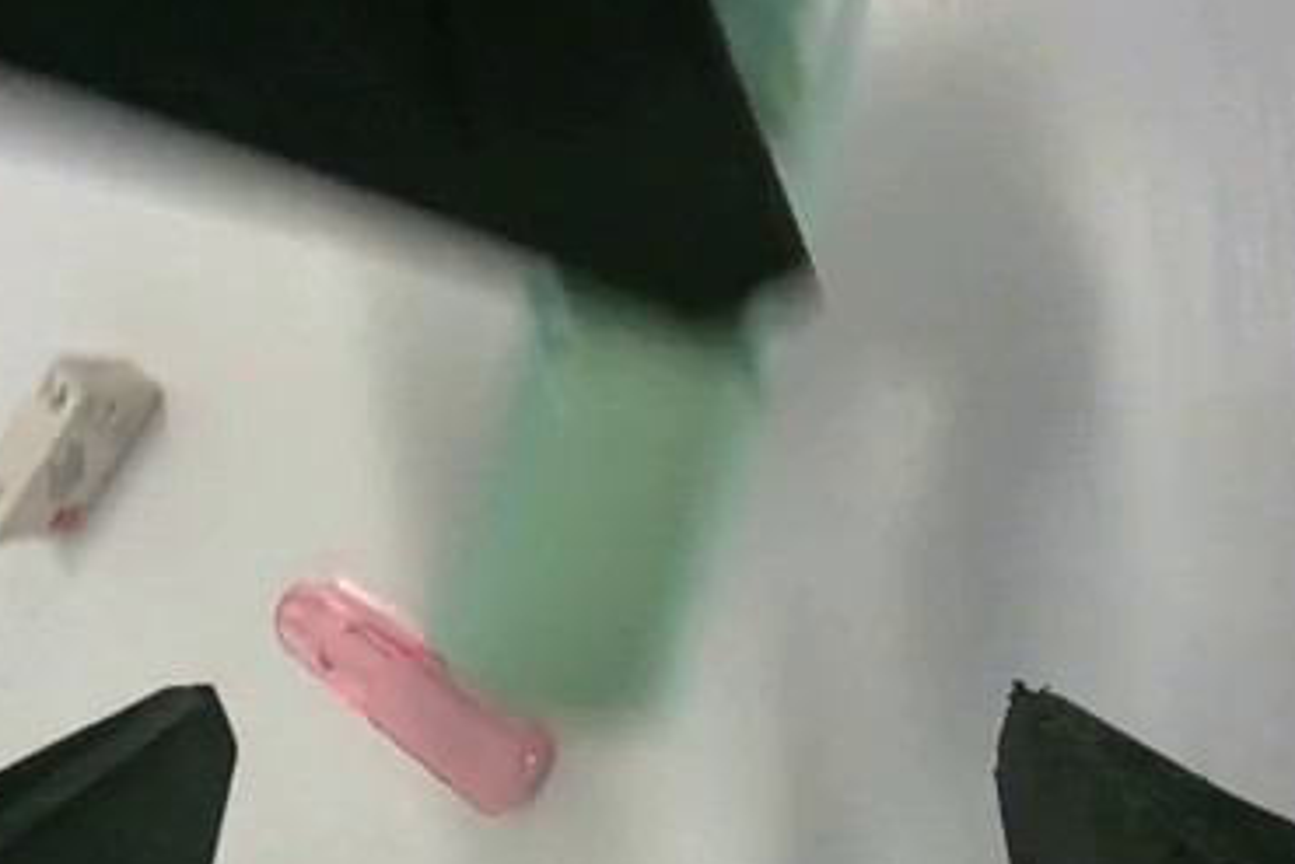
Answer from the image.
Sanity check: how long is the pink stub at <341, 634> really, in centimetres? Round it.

End to end, the pink stub at <341, 634> spans about 9cm.

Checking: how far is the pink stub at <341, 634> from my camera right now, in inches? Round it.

The pink stub at <341, 634> has a depth from the camera of 14in.

